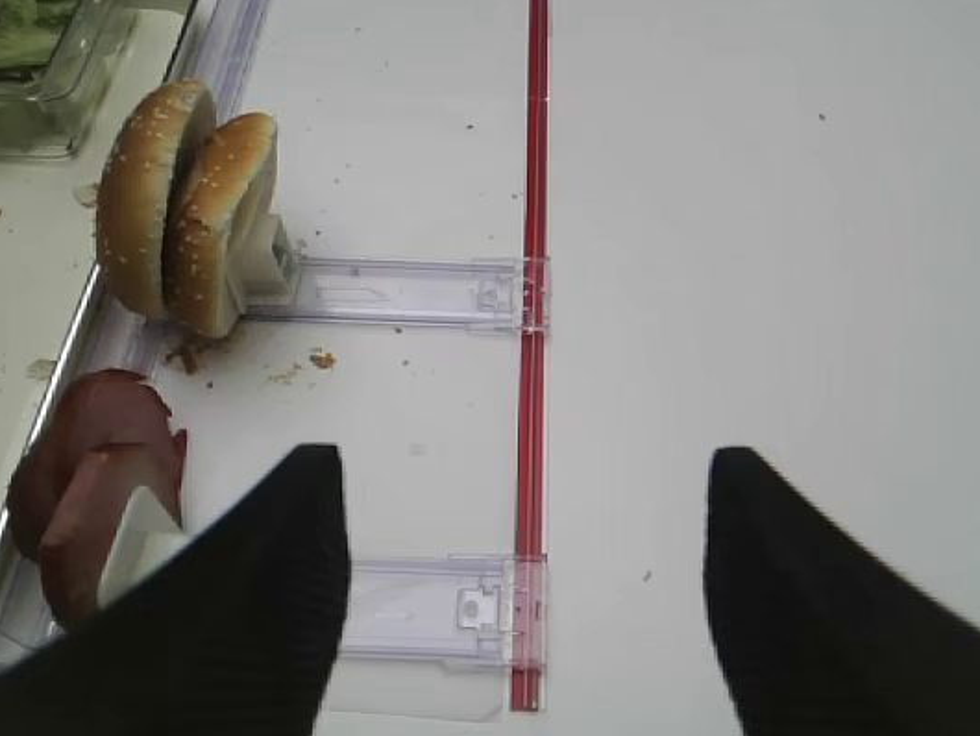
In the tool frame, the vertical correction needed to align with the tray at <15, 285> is 0.081 m down.
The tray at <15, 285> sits 0.361 m from the gripper's fingertips.
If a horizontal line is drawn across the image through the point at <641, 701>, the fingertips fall above it.
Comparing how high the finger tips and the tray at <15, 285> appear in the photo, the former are lower.
